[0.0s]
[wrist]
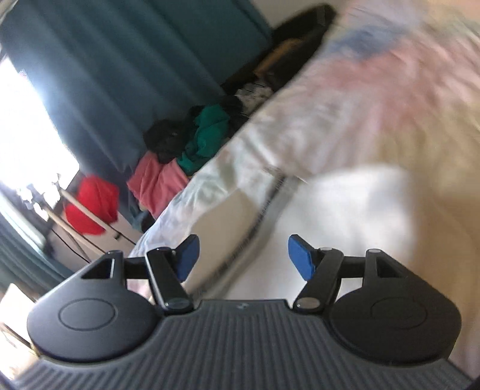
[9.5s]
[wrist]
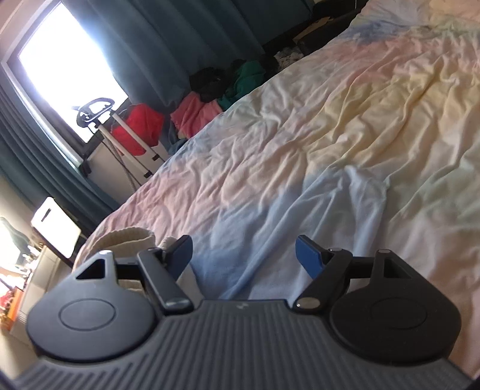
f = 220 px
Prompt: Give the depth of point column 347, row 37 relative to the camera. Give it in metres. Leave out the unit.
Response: 0.561

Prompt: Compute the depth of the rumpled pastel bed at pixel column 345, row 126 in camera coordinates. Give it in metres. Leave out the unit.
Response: 0.300

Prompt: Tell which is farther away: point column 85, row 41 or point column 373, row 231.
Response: point column 85, row 41

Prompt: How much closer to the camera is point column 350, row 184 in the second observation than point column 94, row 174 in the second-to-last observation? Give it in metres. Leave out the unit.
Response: 0.887

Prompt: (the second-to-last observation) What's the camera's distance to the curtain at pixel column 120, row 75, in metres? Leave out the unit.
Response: 1.076

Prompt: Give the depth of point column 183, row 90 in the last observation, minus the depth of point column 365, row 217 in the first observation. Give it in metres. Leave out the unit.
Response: 1.231

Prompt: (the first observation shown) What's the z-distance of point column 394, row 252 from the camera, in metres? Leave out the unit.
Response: 0.127

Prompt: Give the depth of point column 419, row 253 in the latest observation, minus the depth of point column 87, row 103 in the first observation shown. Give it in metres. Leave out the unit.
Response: -0.867

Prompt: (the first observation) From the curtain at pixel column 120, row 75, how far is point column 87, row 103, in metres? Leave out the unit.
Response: 0.263

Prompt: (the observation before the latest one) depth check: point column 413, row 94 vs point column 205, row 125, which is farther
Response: point column 205, row 125

